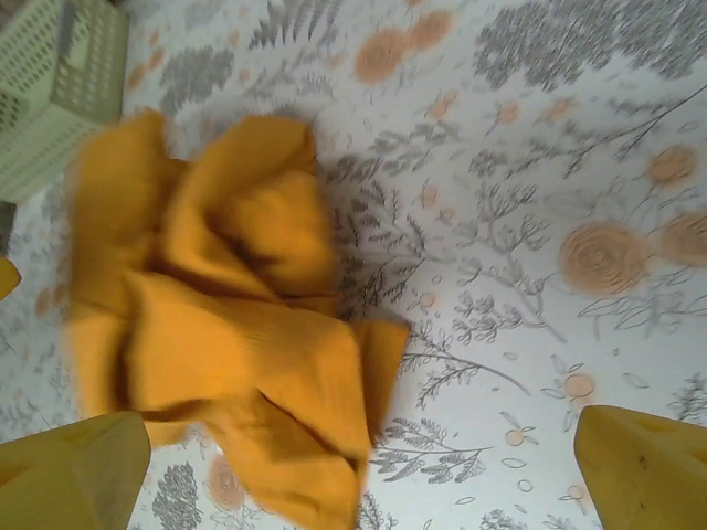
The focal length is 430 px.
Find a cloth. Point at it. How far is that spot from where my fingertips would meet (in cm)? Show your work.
Where the fingertips would meet: at (362, 428), depth ≈ 9.3 cm
Cloth: at (202, 320), depth ≈ 20.6 cm
Forward = object depth − fingertip depth = 20.6 − 9.3 = 11.3 cm
Right of the fingertips ≈ -7.5 cm
Down from the fingertips ≈ -0.9 cm
Distance = √(forward² + right² + down²) = √(11.3² + (-7.5)² + (-0.9)²) = 13.6 cm
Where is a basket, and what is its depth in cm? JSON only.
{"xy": [62, 46], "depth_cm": 47.2}
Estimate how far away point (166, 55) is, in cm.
50.5
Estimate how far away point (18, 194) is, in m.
0.62
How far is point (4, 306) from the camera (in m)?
0.59
